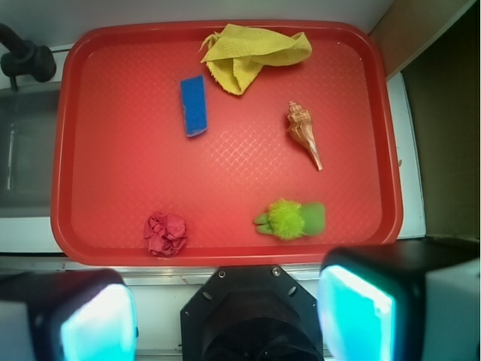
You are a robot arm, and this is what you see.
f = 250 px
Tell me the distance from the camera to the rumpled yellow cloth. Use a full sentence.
From where the picture was taken, the rumpled yellow cloth is about 11 inches away.

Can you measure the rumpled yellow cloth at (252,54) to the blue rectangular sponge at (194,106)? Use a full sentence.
The direct distance between the rumpled yellow cloth and the blue rectangular sponge works out to 3 inches.

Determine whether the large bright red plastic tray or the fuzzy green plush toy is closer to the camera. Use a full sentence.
Of the large bright red plastic tray and the fuzzy green plush toy, the one in front from the camera's view is the fuzzy green plush toy.

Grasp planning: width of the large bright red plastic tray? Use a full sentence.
The real width of the large bright red plastic tray is roughly 16 inches.

